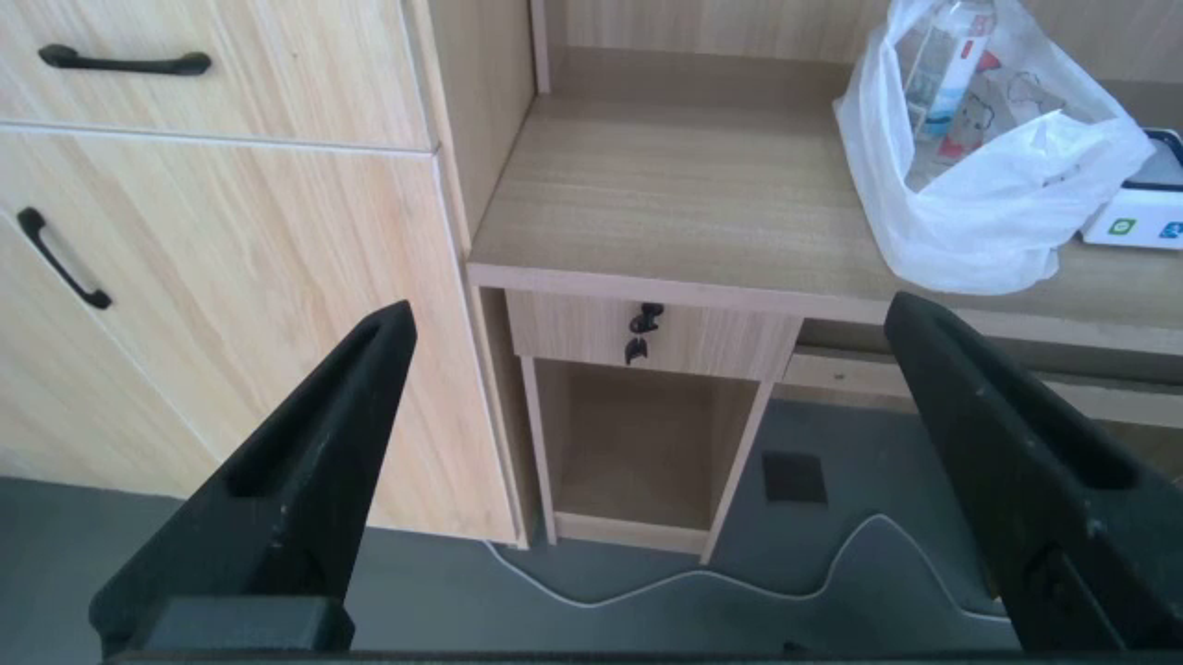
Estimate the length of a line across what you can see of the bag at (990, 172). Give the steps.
Physical span ≈ 24.3 cm
Opposite edges: (867, 47), (1061, 244)
Apparent span = √((1061 − 867)² + (244 − 47)²) = 276 px
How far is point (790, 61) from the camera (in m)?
0.721
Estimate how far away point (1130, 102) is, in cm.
68.7
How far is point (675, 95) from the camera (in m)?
0.671
